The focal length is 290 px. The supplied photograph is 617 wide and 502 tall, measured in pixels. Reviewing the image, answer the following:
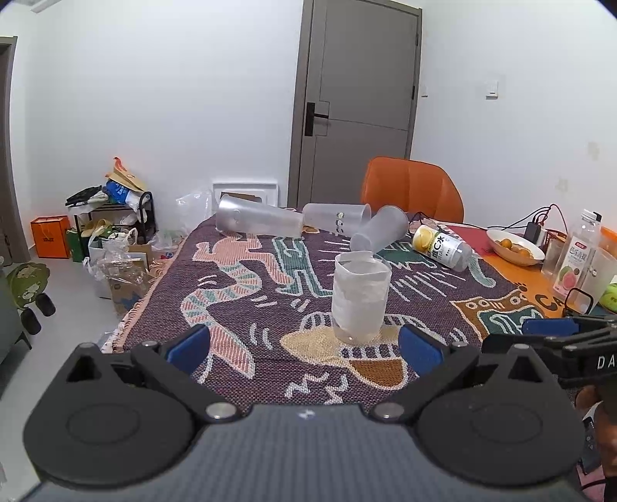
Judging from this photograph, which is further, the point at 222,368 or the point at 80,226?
the point at 80,226

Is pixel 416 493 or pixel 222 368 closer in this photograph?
pixel 416 493

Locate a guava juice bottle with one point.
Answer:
(577, 258)

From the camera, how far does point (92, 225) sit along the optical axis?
5.464 feet

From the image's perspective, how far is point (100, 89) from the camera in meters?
1.38

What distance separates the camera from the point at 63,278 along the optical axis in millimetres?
1500

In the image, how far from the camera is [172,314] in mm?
354

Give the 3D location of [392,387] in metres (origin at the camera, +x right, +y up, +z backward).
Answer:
(0.093, -0.141, -0.279)

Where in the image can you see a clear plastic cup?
(361, 297)

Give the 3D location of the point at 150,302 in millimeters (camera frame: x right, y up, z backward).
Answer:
(-227, -65, -372)

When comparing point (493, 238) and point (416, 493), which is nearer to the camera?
point (416, 493)

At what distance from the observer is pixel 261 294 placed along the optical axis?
0.42 metres

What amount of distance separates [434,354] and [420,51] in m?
2.22

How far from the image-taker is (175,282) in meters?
0.42

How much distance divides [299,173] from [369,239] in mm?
1447

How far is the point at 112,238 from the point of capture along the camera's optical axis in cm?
145.0

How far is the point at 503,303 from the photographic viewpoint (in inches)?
16.94

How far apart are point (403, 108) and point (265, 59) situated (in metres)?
1.00

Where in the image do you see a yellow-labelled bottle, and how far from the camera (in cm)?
(442, 246), 52.9 cm

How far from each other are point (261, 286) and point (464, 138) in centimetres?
141.4

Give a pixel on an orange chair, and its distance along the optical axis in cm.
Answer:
(413, 189), 107.0 cm
